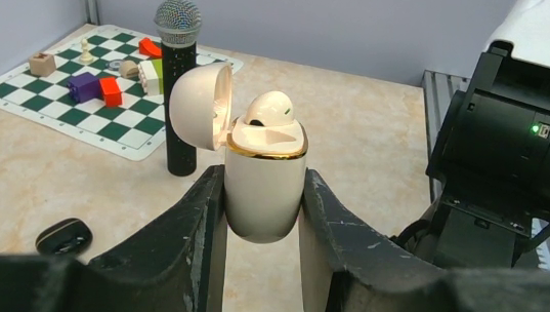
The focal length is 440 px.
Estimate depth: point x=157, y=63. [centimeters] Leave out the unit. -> 74.5
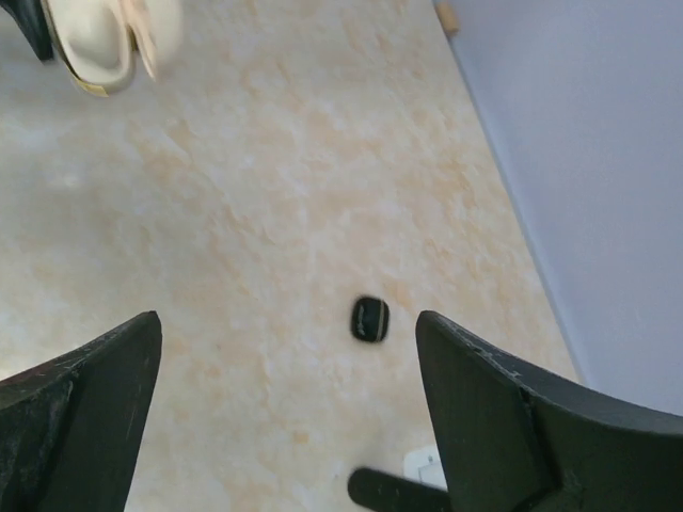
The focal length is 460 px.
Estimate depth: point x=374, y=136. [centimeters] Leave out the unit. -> 62.8
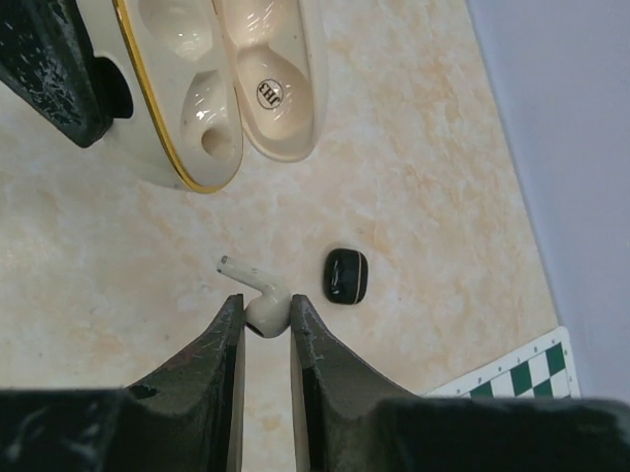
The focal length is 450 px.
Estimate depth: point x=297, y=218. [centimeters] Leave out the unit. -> 42.3
